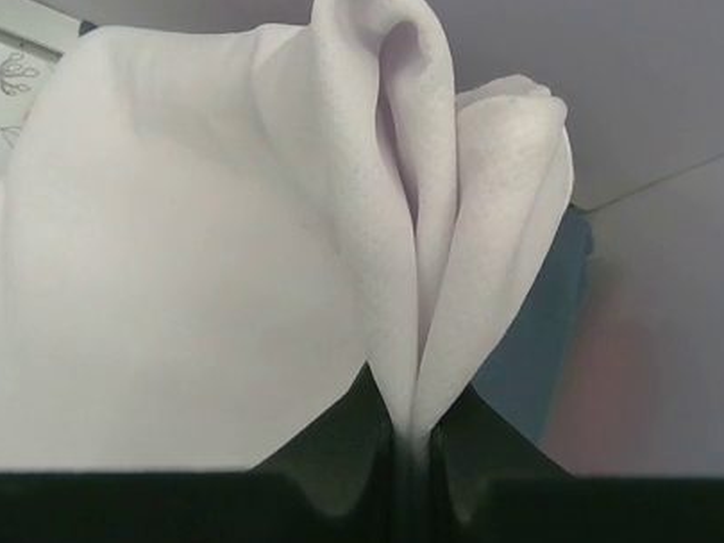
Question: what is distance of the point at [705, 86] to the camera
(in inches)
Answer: about 10.8 inches

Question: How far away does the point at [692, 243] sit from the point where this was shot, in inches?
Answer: about 12.9 inches

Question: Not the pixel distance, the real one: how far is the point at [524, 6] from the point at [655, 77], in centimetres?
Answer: about 6.6 centimetres

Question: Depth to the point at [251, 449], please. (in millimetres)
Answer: about 214 millimetres

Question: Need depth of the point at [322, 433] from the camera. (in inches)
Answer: about 3.7 inches

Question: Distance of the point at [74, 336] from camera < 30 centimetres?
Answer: yes

